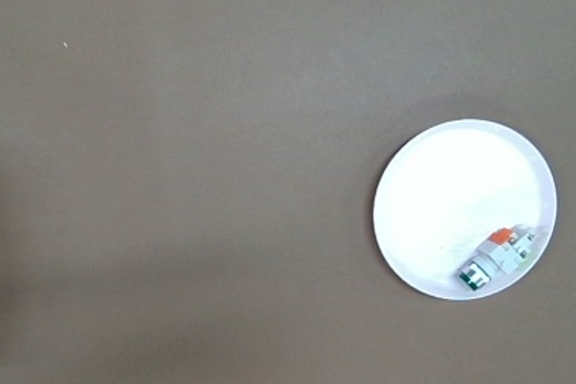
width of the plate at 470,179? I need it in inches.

7.3 inches.

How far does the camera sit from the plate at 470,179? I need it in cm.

60.7 centimetres.

